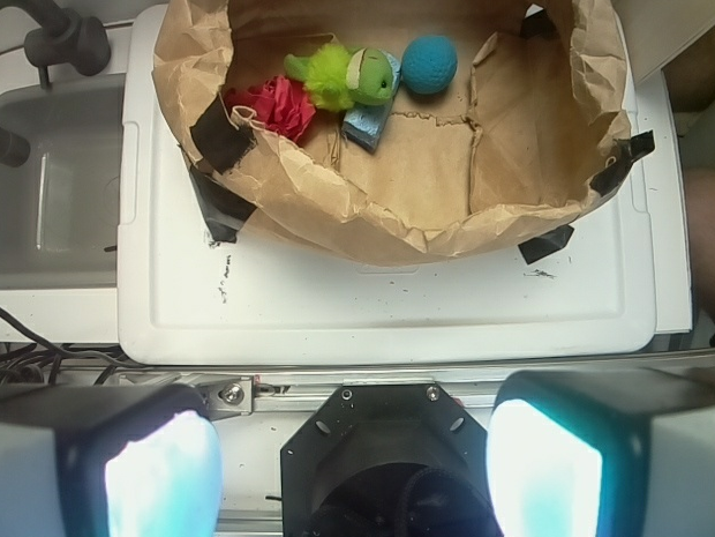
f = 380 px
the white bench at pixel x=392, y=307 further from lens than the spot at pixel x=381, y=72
yes
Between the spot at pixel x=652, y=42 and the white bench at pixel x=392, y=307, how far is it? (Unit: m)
0.281 m
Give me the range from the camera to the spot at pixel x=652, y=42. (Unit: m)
0.267 m
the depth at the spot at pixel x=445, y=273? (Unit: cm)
28.5 cm
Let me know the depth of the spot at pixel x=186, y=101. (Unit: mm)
175 mm
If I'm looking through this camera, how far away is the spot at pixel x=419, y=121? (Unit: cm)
29.5 cm
